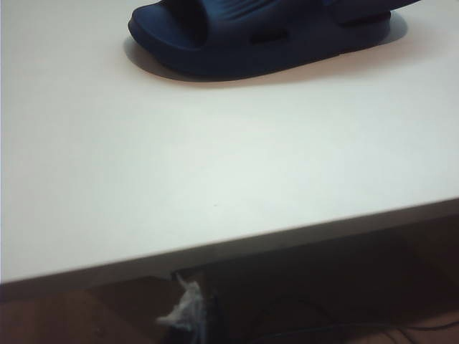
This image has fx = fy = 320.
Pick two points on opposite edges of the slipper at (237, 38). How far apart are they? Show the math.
True size ≈ 25.5 cm
Edge pixels: (134, 38), (383, 38)
Apparent size = 383 − 134 = 249 px
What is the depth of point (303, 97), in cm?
28.0
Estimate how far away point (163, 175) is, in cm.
21.2
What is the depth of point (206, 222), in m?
0.191
